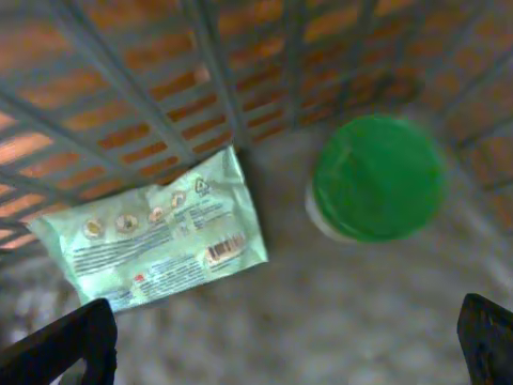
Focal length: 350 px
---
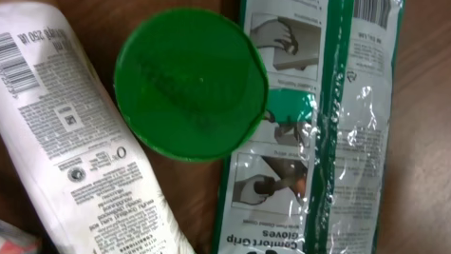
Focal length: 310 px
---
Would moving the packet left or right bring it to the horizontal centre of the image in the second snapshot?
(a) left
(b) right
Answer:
(a)
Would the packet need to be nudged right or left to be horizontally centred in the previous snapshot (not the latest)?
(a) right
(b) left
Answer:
(a)
